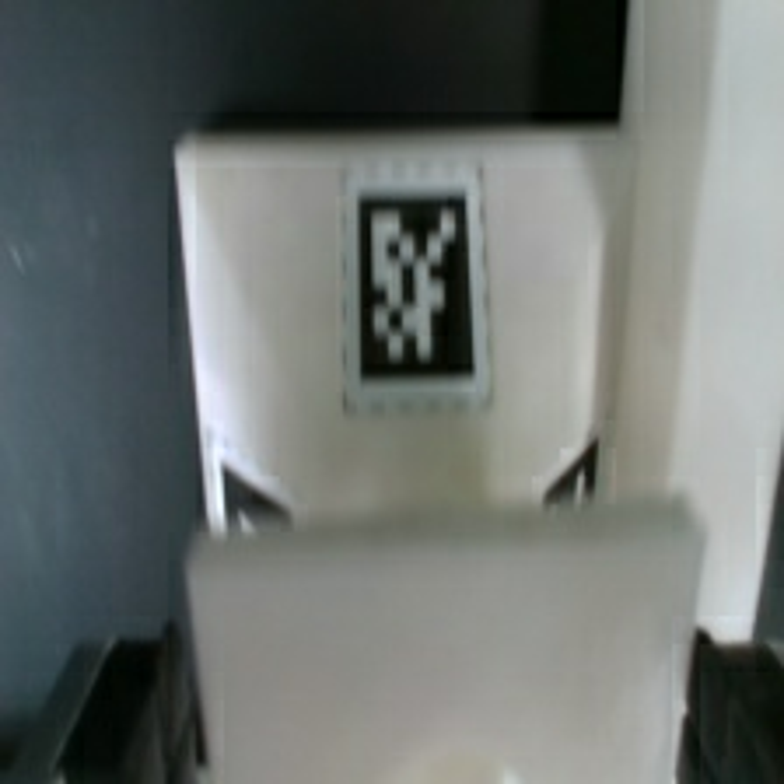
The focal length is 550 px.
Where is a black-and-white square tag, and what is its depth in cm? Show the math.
Location: (414, 264)
Endpoints: (349, 289), (485, 286)
Apparent span = sqrt((485 - 349)^2 + (289 - 286)^2) = 136 px
Real span: about 2.5 cm
Distance from the camera = focal length * real span / apparent span = 550 * 2.5 / 136 = 10.1 cm
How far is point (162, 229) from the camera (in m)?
0.111
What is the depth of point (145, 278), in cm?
11.3
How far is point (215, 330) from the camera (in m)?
0.102
